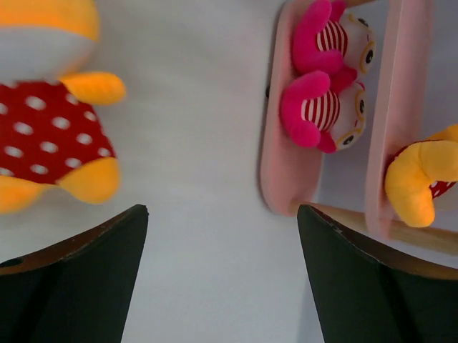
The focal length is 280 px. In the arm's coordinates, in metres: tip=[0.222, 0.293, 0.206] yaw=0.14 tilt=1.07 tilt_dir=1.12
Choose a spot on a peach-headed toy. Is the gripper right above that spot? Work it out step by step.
Peach-headed toy: pixel (54, 144)
Spot straight below the gripper: (88, 185)
Error right in the picture ~ -0.045 m
Error up in the picture ~ 0.037 m
Picture right, in the arm's axes = (cos(yaw), sin(yaw)) = (cos(0.14), sin(0.14)) = (0.990, 0.140)
Picture up, in the arm's axes = (-sin(yaw), cos(yaw)) = (-0.140, 0.990)
Move = error right * picture right + error up * picture up = -0.045 * (0.990, 0.140) + 0.037 * (-0.140, 0.990) = (-0.050, 0.030) m
Target = tip + move = (0.222, 0.293) + (-0.050, 0.030) = (0.172, 0.323) m
Distance to move = sqrt((-0.050)**2 + 0.030**2) = 0.058 m
Lined up (within 0.02 m)? 0.058 >= 0.02, so no
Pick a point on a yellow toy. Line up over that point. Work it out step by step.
Yellow toy: pixel (422, 173)
Spot straight below the gripper: (88, 185)
Error right in the picture ~ 0.257 m
Error up in the picture ~ 0.013 m
Picture right, in the arm's axes = (cos(yaw), sin(yaw)) = (cos(0.14), sin(0.14)) = (0.990, 0.140)
Picture up, in the arm's axes = (-sin(yaw), cos(yaw)) = (-0.140, 0.990)
Move = error right * picture right + error up * picture up = 0.257 * (0.990, 0.140) + 0.013 * (-0.140, 0.990) = (0.253, 0.049) m
Target = tip + move = (0.222, 0.293) + (0.253, 0.049) = (0.475, 0.342) m
Distance to move = sqrt(0.253**2 + 0.049**2) = 0.258 m
Lined up to begin with (within 0.02 m)? 0.258 >= 0.02, so no
